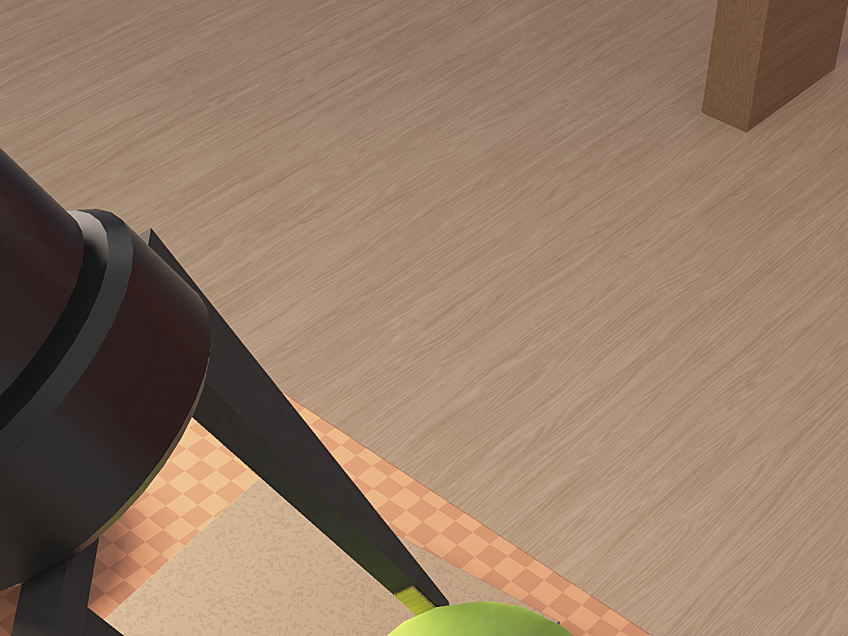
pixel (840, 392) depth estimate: 233 cm.
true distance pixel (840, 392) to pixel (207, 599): 168 cm.
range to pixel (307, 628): 80 cm.
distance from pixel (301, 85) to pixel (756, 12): 84 cm.
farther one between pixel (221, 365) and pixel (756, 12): Pixel (756, 12).
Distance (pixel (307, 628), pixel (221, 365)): 47 cm.
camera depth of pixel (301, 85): 297 cm.
